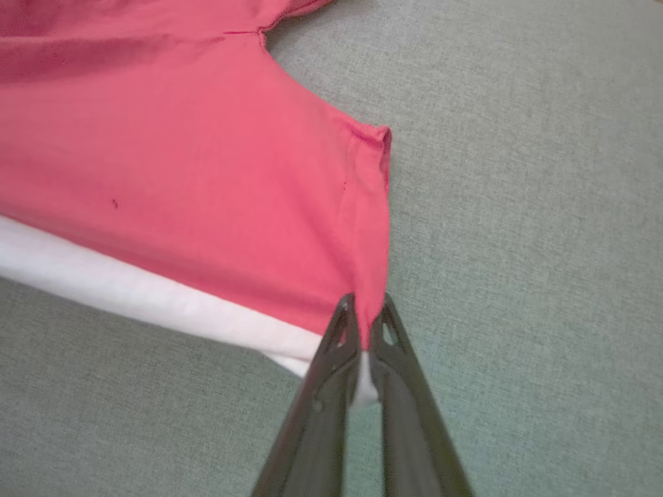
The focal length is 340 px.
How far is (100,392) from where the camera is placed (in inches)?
6.94

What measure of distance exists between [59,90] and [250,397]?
0.197 metres

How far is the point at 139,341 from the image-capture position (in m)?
0.181

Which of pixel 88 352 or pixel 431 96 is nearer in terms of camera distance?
pixel 88 352

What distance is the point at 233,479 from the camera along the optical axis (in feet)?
0.531

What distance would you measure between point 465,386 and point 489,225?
0.091 metres

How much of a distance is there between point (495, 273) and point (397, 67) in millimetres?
146

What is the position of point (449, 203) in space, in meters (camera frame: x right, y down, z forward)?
(0.069, -0.026, 0.195)

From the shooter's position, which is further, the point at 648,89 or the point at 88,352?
the point at 648,89

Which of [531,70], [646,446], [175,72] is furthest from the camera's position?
[531,70]

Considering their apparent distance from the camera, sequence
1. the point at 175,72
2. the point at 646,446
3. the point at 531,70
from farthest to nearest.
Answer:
the point at 531,70 → the point at 175,72 → the point at 646,446

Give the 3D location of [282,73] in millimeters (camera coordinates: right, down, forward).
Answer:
(-27, -98, 202)

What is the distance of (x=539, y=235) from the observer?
0.189m

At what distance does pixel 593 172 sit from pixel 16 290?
13.50 inches

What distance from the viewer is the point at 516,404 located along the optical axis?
0.160 m

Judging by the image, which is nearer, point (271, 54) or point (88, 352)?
point (88, 352)

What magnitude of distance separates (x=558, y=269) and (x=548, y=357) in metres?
0.051

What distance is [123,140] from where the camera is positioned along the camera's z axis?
0.615 ft

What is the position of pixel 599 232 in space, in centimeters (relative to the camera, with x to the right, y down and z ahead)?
(16.0, -1.0, 19.0)

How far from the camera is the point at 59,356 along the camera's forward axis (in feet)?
0.597

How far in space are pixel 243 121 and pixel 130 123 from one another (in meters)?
0.060

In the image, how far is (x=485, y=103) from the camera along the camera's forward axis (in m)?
0.218

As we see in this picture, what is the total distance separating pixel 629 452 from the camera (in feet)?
0.489
